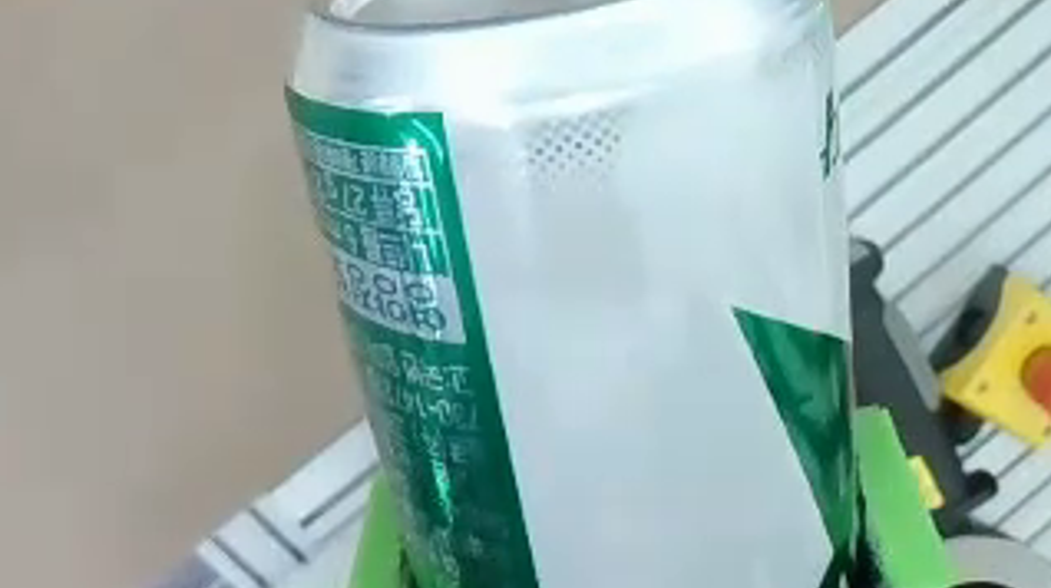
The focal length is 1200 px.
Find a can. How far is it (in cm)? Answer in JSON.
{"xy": [570, 123], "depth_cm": 9.6}
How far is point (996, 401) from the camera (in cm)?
66.5
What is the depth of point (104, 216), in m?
0.469
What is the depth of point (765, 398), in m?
0.108
